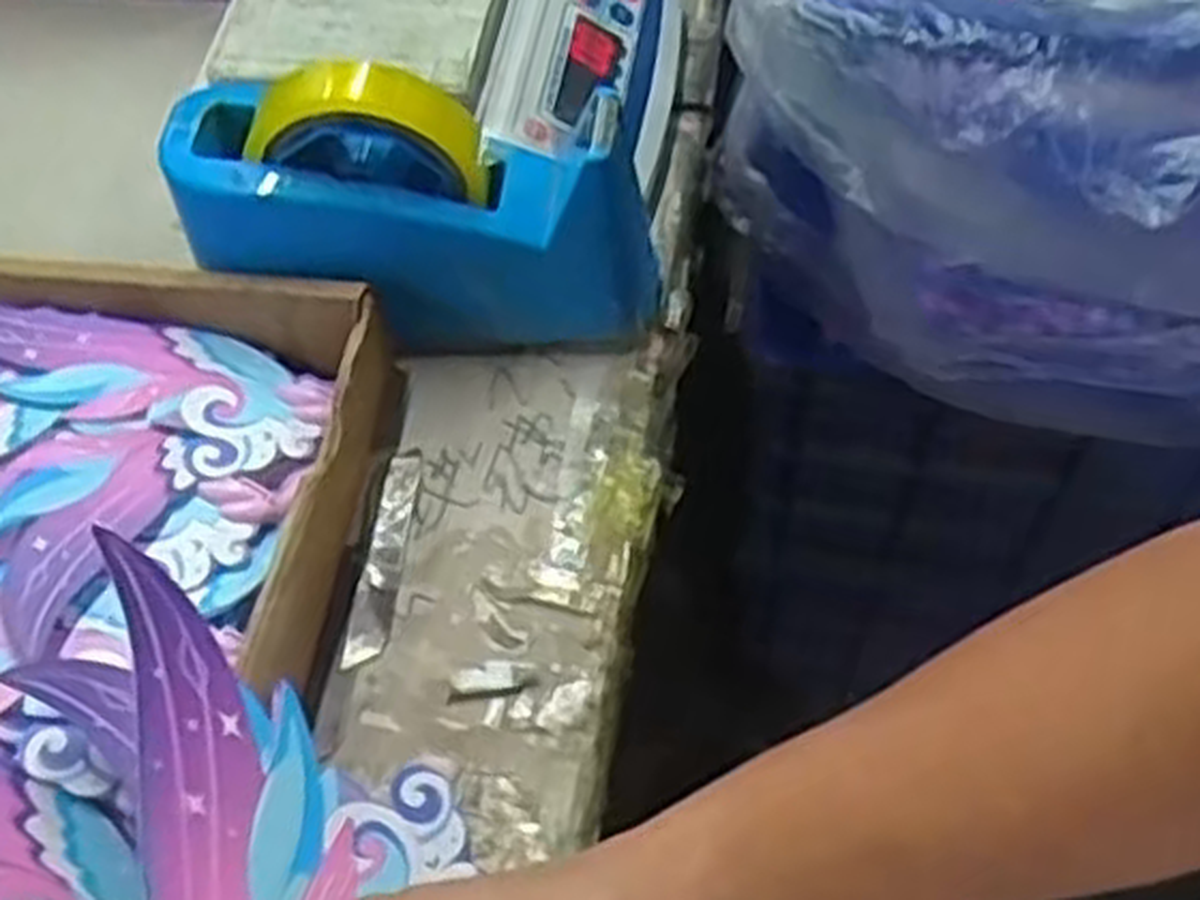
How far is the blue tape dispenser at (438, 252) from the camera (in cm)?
54.5
